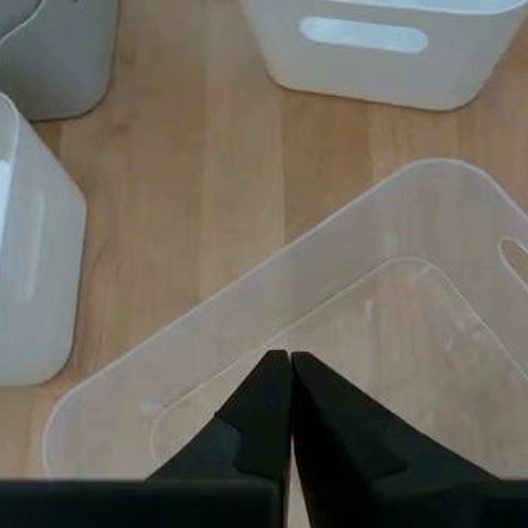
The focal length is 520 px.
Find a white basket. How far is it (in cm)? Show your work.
Position in the image: (403, 53)
Edge pixels: (264, 54), (501, 54)
Size in the image = 501 - 264 = 237 px
Actual size ≈ 11.5 cm
Distance = focal length * actual size / size in the image = 520 * 11.5 / 237 = 25.2 cm
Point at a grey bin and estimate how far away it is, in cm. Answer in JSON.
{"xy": [38, 42], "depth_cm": 26.3}
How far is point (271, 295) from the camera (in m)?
0.275
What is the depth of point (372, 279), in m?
0.266
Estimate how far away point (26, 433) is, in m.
0.284
